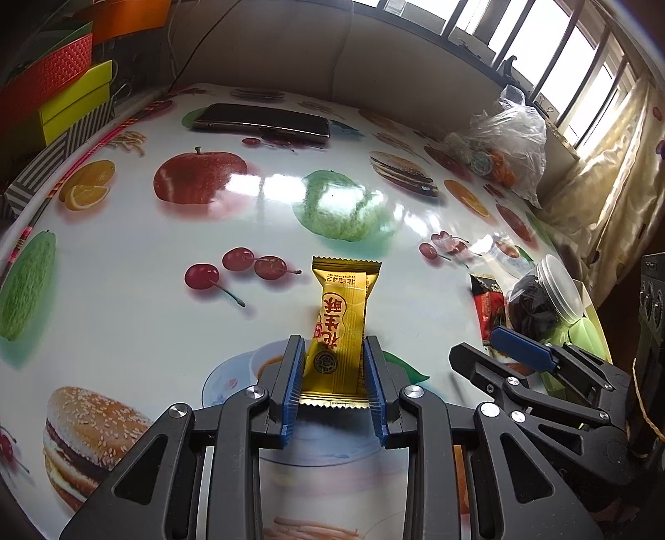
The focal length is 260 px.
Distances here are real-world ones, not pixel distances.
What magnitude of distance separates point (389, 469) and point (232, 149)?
280 mm

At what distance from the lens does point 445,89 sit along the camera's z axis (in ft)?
1.252

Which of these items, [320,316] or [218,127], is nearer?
[320,316]

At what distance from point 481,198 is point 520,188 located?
0.546 feet

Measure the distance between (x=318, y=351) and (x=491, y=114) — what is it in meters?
0.516

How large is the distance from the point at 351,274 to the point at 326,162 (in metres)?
0.159

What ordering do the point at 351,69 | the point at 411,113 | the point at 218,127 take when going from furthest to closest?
1. the point at 411,113
2. the point at 351,69
3. the point at 218,127

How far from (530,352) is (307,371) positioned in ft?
0.510

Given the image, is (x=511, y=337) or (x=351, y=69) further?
(x=351, y=69)

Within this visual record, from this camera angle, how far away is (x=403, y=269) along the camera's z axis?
0.606 feet

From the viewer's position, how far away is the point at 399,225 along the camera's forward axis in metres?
0.213

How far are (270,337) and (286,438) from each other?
0.218 ft

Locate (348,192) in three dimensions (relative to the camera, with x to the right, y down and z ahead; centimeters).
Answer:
(1.6, -7.8, 22.0)

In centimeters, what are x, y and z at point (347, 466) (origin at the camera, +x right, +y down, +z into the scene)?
(0.8, 9.1, 10.0)

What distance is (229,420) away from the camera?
64mm

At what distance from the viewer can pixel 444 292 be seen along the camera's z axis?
18.5 cm

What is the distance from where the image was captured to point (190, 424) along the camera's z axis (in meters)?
0.061

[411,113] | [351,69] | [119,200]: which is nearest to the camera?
[119,200]

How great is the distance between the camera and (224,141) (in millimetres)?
218

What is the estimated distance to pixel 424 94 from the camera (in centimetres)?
39.6

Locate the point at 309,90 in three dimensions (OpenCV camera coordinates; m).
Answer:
(-0.041, -0.359, 0.388)

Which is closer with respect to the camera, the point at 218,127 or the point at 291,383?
the point at 291,383

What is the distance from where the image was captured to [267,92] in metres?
0.345
